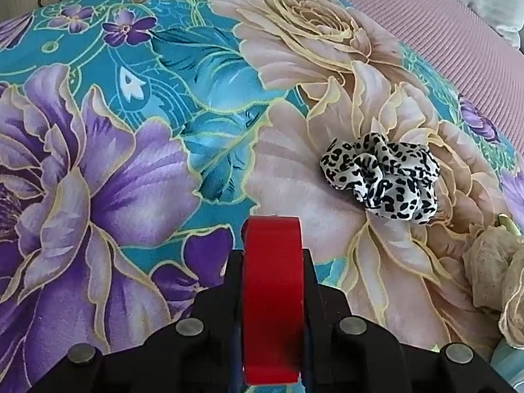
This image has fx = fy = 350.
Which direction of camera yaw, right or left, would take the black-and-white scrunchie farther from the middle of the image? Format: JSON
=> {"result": "left"}
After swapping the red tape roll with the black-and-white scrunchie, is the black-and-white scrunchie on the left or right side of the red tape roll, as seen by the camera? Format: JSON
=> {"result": "left"}
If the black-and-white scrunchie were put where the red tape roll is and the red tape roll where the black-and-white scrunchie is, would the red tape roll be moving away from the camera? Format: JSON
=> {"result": "yes"}
